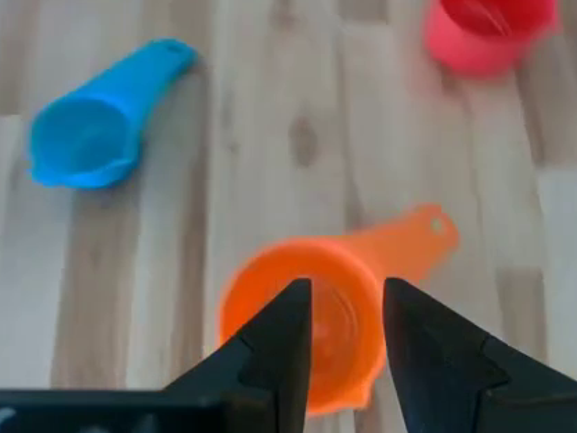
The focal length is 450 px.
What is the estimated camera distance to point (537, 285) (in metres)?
0.27

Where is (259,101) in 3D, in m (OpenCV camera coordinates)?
(-0.020, -0.081, 0.319)

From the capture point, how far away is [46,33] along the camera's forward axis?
34.0 cm

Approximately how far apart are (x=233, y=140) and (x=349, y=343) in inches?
6.31

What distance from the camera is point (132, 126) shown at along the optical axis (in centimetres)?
28.3

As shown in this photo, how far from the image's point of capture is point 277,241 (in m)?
0.29

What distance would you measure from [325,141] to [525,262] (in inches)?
5.98

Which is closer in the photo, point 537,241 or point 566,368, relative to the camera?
point 566,368

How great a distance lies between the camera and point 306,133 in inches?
12.20

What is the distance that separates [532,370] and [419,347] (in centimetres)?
2.0

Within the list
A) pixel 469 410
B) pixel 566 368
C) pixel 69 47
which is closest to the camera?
pixel 469 410

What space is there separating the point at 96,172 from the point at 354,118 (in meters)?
0.17

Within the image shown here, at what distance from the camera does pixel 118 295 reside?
0.28 metres

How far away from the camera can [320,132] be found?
12.20 inches

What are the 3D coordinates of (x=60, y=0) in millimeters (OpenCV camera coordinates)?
(-173, -164, 350)

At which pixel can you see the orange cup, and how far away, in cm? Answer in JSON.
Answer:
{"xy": [339, 327], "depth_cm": 22.7}

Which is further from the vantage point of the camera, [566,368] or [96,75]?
[96,75]

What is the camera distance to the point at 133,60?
0.31m
